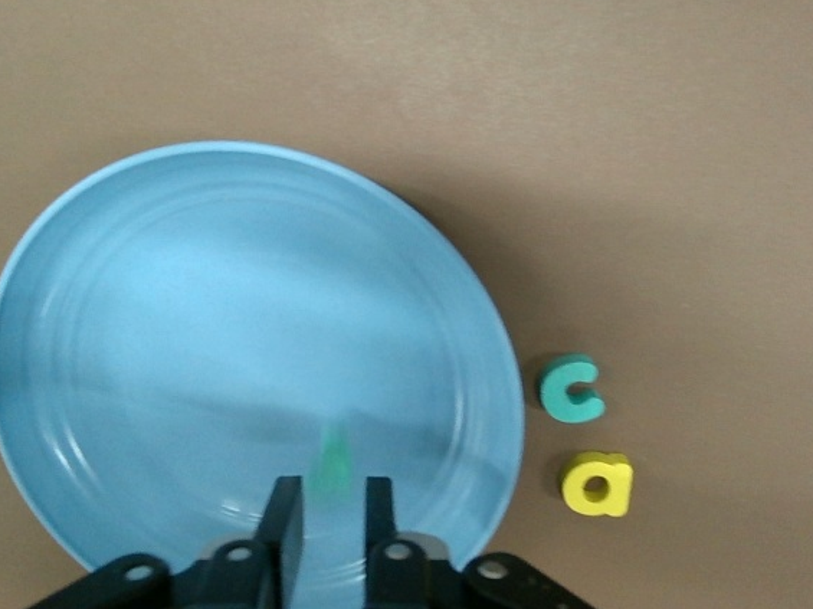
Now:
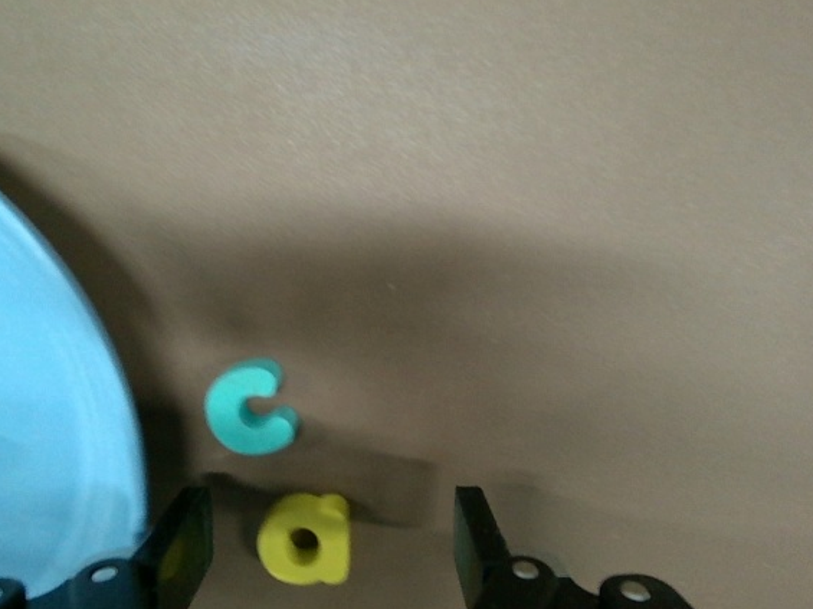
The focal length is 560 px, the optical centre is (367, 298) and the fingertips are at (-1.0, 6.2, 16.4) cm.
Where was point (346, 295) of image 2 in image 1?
[652, 310]
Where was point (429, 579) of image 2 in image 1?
[692, 519]
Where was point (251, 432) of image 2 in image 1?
[575, 407]
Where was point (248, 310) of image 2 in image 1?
[577, 317]
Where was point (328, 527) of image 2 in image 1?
[616, 476]
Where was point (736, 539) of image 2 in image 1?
out of view
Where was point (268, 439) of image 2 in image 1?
[583, 413]
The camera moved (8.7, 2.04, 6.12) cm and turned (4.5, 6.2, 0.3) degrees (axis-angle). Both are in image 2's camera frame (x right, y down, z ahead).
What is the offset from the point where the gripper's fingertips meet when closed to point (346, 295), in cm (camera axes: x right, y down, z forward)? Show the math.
Same point in image 1: (652, 310)
Lens distortion: small
Corrected for the turn = (652, 310) rotated by (-4.5, -6.2, -0.3) degrees = (581, 351)
Shift in x = 581 - 346 = 235 px
Pixels from centre = 581 - 367 = 214 px
Depth = (focal length × move right - pixels from centre × move ahead) / shift = (560 × 8.7 - 214 × 6.12) / 235 = (4872 - 1309.68) / 235 = 3562.32 / 235 = 15.2 cm
Right of the camera = (x - centre x) × depth / focal length = (346 - 367) × 15.2 / 560 = -0.6 cm
Down from the camera = (y - centre y) × depth / focal length = (295 - 298) × 15.2 / 560 = -0.1 cm
Offset = (right, down, depth) - fingertips = (-0.6, -0.1, 15.2) - (-1.0, 6.2, 16.4) = (0.4, -6.3, -1.2) cm
Is that point where the fingertips would close? no
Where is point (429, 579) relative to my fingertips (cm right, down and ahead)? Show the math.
Same point in image 1: (692, 519)
Lens distortion: small
Corrected for the turn = (692, 519) rotated by (-4.5, -6.2, -0.3) degrees = (626, 556)
Shift in x = 626 - 429 = 197 px
Pixels from centre = 626 - 367 = 259 px
Depth = (focal length × move right - pixels from centre × move ahead) / shift = (560 × 8.7 - 259 × 6.12) / 197 = (4872 - 1585.08) / 197 = 3286.92 / 197 = 16.7 cm
Right of the camera = (x - centre x) × depth / focal length = (429 - 367) × 16.7 / 560 = 1.8 cm
Down from the camera = (y - centre y) × depth / focal length = (579 - 298) × 16.7 / 560 = 8.4 cm
Offset = (right, down, depth) - fingertips = (1.8, 8.4, 16.7) - (-1.0, 6.2, 16.4) = (2.8, 2.2, 0.3) cm
Is that point where the fingertips would close? no
